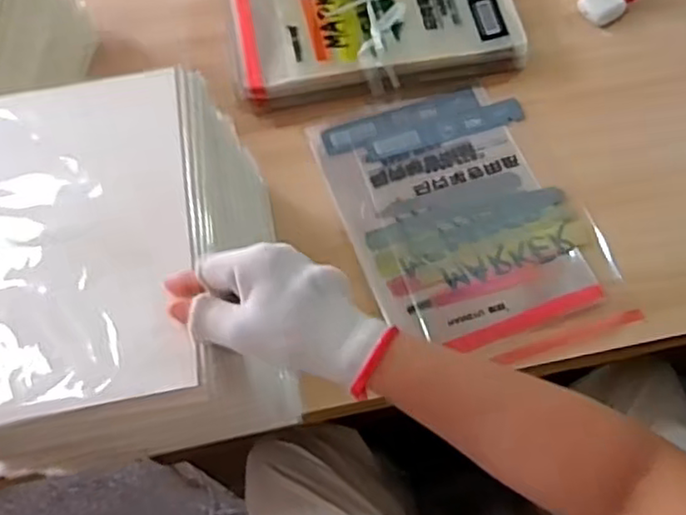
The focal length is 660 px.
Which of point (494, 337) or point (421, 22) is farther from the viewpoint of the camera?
point (421, 22)

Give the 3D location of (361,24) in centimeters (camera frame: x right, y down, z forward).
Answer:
(2.5, -27.2, 80.2)

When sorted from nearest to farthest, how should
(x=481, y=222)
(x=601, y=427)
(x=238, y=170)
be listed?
1. (x=601, y=427)
2. (x=238, y=170)
3. (x=481, y=222)

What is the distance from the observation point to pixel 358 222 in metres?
0.706

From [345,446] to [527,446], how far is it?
0.391 meters

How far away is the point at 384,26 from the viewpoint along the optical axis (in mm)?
788

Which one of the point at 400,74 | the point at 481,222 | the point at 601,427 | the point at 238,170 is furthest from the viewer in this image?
the point at 400,74

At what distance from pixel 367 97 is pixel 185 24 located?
27.9 centimetres

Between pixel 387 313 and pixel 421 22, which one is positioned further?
pixel 421 22

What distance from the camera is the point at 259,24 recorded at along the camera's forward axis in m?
0.811

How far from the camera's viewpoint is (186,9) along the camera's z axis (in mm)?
915

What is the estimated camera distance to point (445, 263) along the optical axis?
26.41 inches

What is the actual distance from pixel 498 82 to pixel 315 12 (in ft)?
0.762

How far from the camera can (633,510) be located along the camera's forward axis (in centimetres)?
34.6

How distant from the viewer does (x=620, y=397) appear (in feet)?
2.228

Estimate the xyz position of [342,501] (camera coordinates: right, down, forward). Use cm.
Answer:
(0.1, 24.7, 66.2)

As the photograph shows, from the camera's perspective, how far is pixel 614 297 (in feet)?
2.095

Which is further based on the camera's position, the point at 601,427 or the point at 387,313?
the point at 387,313

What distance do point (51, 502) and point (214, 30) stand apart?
3.339 ft

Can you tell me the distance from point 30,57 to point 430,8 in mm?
438

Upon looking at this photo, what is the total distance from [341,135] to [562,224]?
0.884ft

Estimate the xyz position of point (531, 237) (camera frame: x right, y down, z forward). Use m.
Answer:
(0.198, -0.021, 0.678)

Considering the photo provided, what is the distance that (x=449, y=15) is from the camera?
80.1 centimetres
